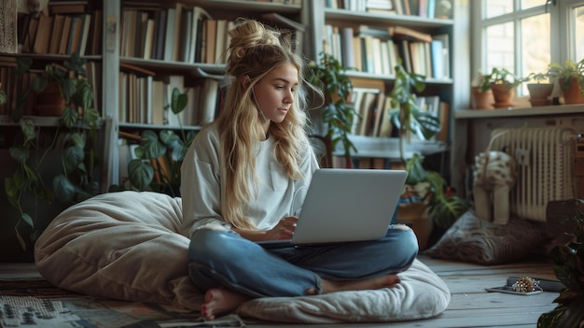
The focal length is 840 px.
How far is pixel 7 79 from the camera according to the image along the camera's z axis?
14.1 feet

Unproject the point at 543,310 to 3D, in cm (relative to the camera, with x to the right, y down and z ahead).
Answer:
(83, 48, 279)

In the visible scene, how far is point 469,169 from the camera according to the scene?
4.91 metres

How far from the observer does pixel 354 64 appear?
4840 mm

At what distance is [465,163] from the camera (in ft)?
16.6

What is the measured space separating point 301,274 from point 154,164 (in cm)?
215

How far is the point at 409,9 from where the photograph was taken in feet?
16.2

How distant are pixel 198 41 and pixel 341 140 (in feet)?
3.18

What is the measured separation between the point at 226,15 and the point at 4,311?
277 centimetres

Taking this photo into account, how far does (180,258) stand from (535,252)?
2.43 m

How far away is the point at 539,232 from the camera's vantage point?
4.39 m

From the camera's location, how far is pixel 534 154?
4.32 metres

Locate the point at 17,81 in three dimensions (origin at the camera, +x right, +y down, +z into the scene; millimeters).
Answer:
(-1401, -419, 4297)

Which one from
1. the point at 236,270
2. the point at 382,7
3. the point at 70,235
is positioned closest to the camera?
the point at 236,270

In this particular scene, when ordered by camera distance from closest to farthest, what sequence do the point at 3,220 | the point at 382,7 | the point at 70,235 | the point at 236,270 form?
the point at 236,270 < the point at 70,235 < the point at 3,220 < the point at 382,7

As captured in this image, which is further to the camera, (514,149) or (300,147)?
(514,149)

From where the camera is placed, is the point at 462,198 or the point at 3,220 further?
the point at 462,198

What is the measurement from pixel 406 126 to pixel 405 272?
1.98 metres

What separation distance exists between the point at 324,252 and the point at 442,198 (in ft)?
7.26

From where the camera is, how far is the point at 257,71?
9.45 ft

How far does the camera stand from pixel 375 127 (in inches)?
191

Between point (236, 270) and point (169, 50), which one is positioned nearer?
point (236, 270)

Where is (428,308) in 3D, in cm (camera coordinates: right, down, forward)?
(42, 44, 259)
